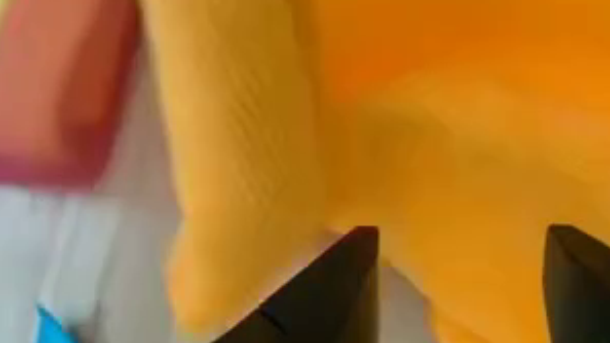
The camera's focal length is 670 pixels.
[request] Please give distance of point (64,196) from point (282,325).
[A] 0.178 meters
[B] 0.290 meters
[reply] B
[request] Point (13,77): less than 0.14 meters from camera?
[A] No
[B] Yes
[reply] A
[request] Is point (555,263) less than 0.21 meters from the camera?
[A] Yes
[B] No
[reply] A
[request] Camera distance of point (282,325)?
[A] 0.046 meters
[B] 0.117 meters
[C] 0.073 meters
[D] 0.029 meters
[reply] C
[request] How far is point (496,150) from point (13,77)?
[A] 0.206 meters
[B] 0.075 meters
[C] 0.125 meters
[D] 0.045 meters
[reply] A
[request] What is the distance between the camera and point (105,282)?
[A] 0.157 meters
[B] 0.306 meters
[reply] B
